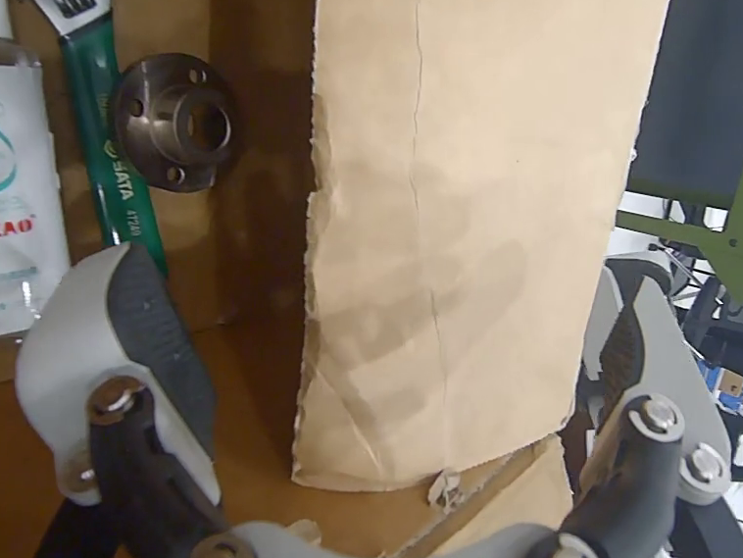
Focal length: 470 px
The width of the dark metal flange at (176, 121) is 0.046 m.
From where the picture was taken, the dark metal flange at (176, 121) is about 0.182 m away.
In the real scene, the dark metal flange at (176, 121) and the green-handled wrench at (80, 59) are separated by 0.038 m, point to point.
The green-handled wrench at (80, 59) is at a depth of 0.165 m.
